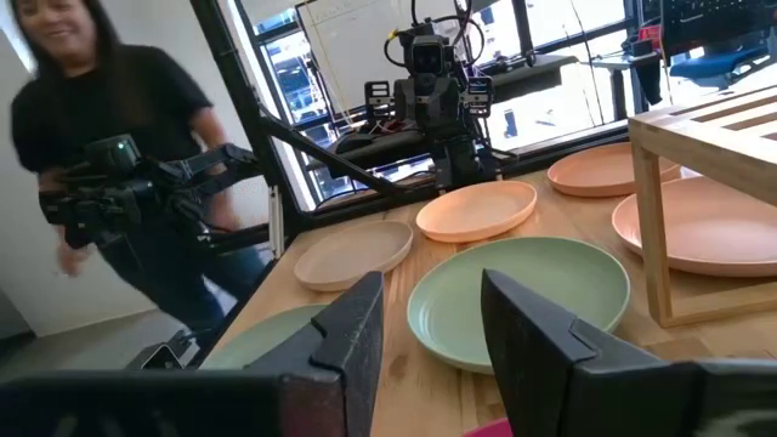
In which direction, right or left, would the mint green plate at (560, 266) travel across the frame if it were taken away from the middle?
right
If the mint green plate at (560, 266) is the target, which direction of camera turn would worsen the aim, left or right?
left
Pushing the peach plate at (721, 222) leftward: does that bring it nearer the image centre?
yes
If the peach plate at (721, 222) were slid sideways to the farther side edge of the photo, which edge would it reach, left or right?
left
